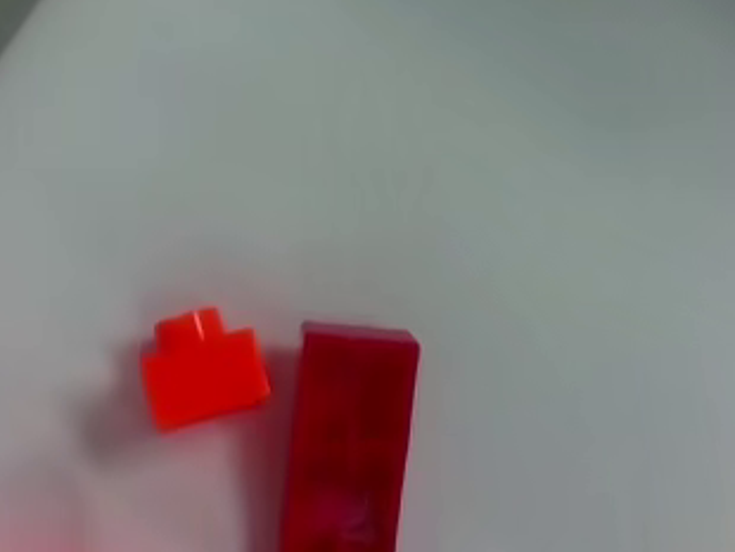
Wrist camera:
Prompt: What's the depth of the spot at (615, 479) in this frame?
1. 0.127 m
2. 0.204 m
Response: 2

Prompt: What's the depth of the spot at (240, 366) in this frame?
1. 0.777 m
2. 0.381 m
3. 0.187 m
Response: 3

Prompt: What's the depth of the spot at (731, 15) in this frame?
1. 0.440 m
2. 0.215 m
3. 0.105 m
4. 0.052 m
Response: 2

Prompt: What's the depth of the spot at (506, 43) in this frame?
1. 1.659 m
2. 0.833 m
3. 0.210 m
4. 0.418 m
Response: 3

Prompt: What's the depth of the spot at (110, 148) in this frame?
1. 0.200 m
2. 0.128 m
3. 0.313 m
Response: 1

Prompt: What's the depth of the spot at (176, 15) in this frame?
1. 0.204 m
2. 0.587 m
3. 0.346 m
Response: 1

